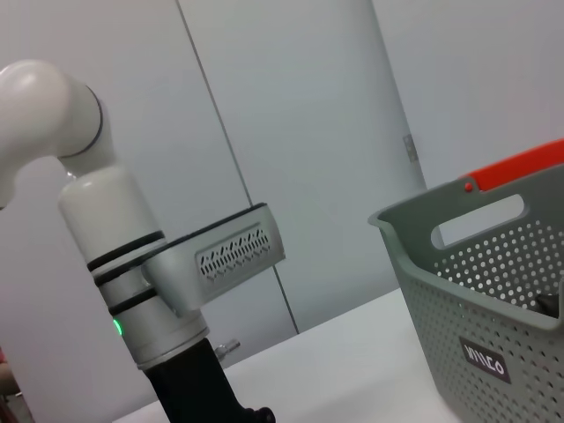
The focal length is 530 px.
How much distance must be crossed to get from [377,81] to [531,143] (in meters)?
0.287

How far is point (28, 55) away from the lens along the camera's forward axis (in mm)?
745

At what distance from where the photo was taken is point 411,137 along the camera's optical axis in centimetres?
86.5

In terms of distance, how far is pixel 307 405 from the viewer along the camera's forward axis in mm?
617

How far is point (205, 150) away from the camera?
32.03 inches

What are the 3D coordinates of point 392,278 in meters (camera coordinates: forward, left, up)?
(0.912, -0.179, -0.110)

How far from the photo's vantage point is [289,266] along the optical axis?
0.866m

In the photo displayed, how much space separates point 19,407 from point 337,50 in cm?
275.0

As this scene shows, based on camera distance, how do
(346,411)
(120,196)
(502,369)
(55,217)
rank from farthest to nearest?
(55,217)
(346,411)
(120,196)
(502,369)

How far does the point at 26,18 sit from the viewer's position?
0.737 m

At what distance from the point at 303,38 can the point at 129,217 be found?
19.87 inches

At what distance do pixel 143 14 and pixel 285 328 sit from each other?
0.525 metres

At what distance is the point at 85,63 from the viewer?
0.760 meters

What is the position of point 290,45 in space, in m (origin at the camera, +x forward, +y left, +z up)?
(0.828, -0.004, 0.260)

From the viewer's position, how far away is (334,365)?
69.0cm

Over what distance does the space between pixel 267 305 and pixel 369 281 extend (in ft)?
0.588

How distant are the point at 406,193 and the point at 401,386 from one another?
392mm

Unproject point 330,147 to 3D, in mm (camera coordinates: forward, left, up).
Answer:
(863, -68, 107)

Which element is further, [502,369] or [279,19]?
[279,19]

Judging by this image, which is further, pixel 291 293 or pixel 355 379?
pixel 291 293

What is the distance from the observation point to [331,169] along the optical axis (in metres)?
0.869

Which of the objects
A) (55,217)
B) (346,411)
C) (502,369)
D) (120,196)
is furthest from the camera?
(55,217)

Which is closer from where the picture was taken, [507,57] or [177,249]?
[177,249]
